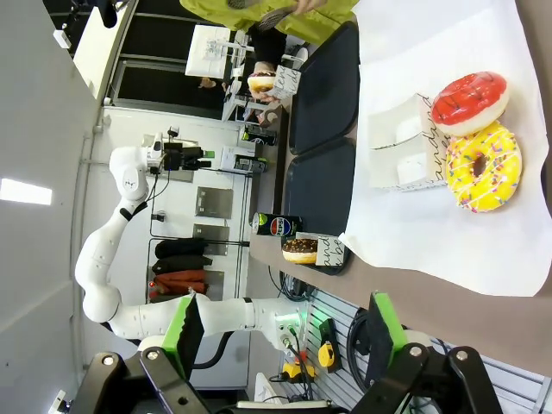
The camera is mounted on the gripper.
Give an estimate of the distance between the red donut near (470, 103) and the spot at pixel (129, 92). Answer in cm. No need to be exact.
370 centimetres
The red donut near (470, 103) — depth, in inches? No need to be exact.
Estimated at 10 inches.
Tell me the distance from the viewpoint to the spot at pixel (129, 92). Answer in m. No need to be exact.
Its depth is about 3.16 metres.
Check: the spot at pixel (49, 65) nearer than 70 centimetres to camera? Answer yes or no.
no
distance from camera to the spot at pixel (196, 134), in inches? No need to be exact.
The camera is 131 inches from the spot at pixel (196, 134).
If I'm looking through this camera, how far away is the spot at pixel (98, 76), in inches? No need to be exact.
109 inches, roughly.
